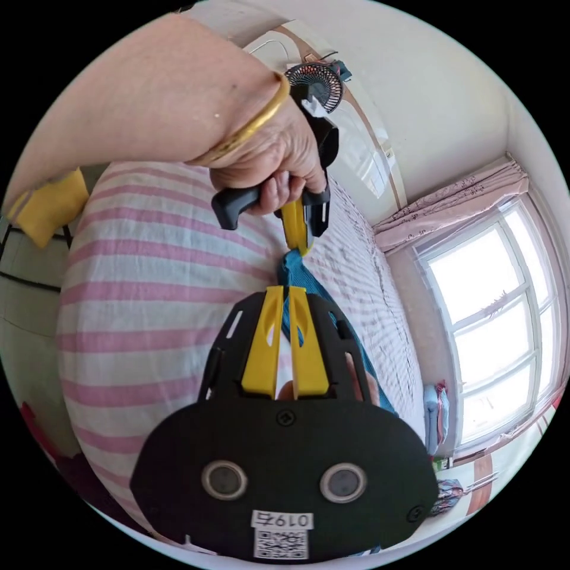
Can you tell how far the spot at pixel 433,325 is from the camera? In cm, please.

191.8 cm

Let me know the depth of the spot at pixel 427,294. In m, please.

2.060 m

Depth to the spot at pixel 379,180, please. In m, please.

1.643 m

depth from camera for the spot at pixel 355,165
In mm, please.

1371 mm

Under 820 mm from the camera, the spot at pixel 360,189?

no

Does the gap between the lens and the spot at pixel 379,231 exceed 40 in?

yes

